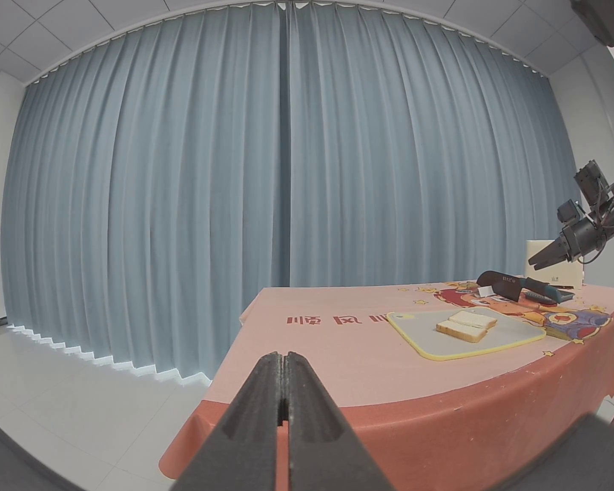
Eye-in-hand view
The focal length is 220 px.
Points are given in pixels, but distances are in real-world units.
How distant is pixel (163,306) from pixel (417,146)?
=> Looks like 190.2cm.
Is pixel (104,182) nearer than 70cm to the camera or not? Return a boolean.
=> false
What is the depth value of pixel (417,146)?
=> Around 126.9cm.
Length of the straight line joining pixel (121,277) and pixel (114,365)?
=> I get 72.8cm.
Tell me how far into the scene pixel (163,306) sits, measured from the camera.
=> 119.2cm.
